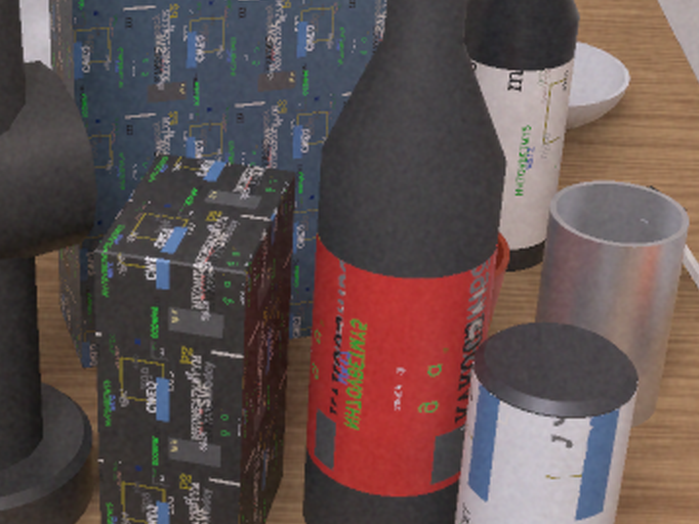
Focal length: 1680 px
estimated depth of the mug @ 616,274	81.0 cm
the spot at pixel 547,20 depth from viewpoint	91.5 cm
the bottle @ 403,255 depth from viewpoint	67.5 cm
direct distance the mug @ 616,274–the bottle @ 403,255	17.1 cm
